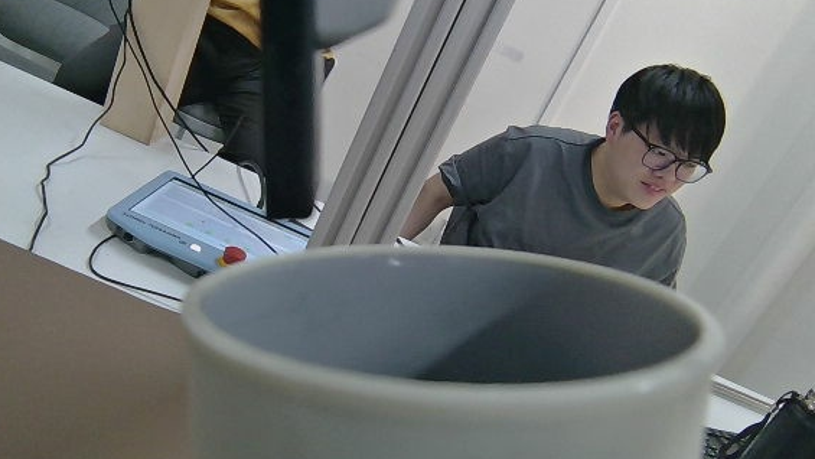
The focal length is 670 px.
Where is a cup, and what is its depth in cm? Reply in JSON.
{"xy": [442, 417], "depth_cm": 7.7}
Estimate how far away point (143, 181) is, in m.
1.04
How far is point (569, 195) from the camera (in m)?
1.26
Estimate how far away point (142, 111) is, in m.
1.15
